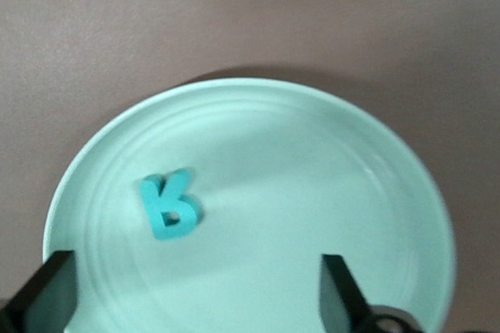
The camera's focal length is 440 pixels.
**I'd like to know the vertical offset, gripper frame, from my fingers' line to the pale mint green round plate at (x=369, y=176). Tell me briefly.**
I'd say 0.026 meters up.

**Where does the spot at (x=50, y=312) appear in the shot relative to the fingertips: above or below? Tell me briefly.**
The spot at (x=50, y=312) appears below the fingertips in the shot.

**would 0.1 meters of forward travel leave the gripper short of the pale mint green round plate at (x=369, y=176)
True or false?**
false

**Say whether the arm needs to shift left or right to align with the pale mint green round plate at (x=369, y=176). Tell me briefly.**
Right!

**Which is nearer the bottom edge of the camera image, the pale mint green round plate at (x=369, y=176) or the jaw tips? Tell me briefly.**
The jaw tips are nearer the bottom of the camera image than the pale mint green round plate at (x=369, y=176).

